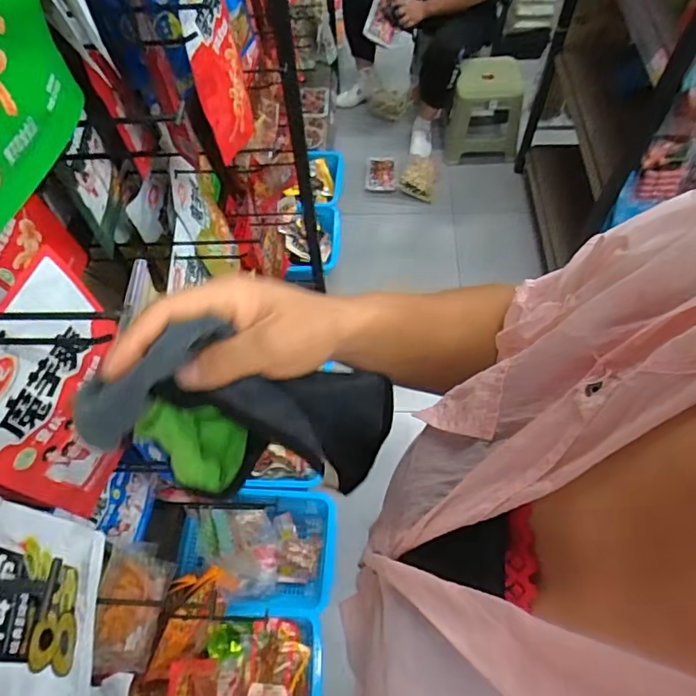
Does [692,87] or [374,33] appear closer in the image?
[692,87]

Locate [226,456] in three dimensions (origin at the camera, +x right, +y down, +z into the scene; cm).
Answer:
(-7.4, 6.6, 32.5)

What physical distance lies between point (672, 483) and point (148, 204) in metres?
0.887

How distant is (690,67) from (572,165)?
85.8cm

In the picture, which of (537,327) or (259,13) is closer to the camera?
(537,327)

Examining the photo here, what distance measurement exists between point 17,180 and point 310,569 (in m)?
1.099

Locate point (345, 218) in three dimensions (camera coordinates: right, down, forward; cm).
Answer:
(-0.8, -43.1, 178.3)

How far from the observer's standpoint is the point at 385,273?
6.027ft

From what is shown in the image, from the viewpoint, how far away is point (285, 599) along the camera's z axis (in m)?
1.221

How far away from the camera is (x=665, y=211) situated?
10.15 inches

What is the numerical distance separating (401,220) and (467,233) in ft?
0.792

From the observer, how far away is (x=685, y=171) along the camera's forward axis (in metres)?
1.134

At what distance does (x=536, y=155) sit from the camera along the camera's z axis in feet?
5.900

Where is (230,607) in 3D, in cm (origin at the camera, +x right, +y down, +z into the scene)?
(-25.1, 55.5, 114.8)

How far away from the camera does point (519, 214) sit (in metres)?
1.885

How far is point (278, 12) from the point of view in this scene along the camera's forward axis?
113.6cm

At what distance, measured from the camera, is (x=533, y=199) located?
187.2 centimetres

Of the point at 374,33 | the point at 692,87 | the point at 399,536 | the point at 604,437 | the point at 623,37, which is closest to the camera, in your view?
the point at 604,437

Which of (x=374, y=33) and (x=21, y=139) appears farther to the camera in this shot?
(x=374, y=33)

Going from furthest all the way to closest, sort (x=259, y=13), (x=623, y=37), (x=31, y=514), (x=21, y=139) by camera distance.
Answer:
1. (x=623, y=37)
2. (x=259, y=13)
3. (x=31, y=514)
4. (x=21, y=139)

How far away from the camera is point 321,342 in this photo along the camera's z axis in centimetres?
32.2

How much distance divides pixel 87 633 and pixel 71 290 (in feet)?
1.041

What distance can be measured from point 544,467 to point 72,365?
1.304ft
